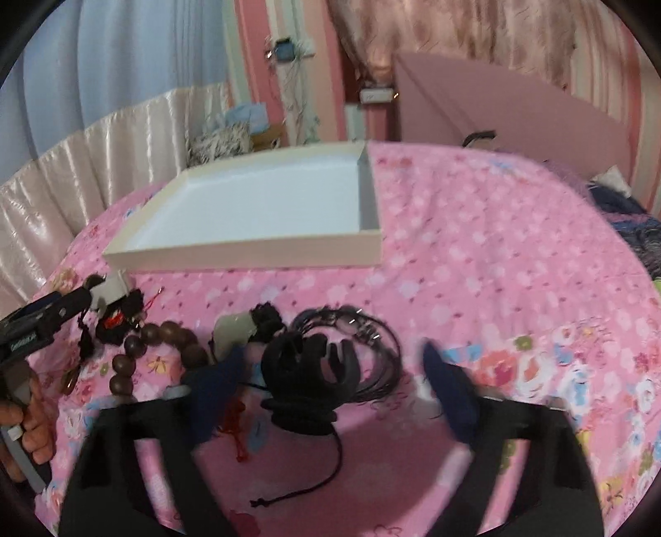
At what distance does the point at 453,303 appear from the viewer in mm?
164

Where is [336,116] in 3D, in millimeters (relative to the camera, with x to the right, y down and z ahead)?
(28, -731, 1045)

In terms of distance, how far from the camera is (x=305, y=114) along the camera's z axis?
40.91 inches

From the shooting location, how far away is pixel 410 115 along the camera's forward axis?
2.977ft

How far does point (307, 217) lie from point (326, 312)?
0.138 meters

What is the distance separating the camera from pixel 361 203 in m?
0.276

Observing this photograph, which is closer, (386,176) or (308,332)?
(308,332)

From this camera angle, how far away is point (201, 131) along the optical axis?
879mm

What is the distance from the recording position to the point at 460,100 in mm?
839

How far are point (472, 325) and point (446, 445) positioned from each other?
3.21 inches

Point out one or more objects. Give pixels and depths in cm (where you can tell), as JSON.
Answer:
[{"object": "pale stone charm", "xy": [234, 331], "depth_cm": 15.9}, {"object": "brown bead bracelet", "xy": [145, 347]}, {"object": "black cord necklace", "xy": [372, 343]}]

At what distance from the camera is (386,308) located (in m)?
0.170

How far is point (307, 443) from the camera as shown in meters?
0.109

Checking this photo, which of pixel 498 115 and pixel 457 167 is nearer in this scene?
pixel 457 167

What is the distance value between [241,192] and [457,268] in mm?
297

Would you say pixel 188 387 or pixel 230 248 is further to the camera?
pixel 230 248

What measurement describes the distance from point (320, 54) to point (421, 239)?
1.134m

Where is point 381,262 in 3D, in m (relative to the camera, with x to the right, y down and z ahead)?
(0.039, -0.007, 0.195)
